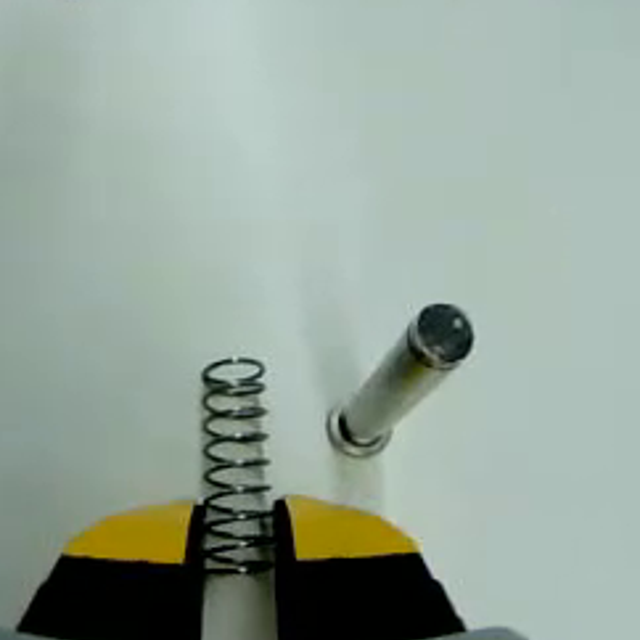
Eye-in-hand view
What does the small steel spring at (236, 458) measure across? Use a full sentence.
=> Width-wise, the small steel spring at (236, 458) comes in at 1.5 cm.
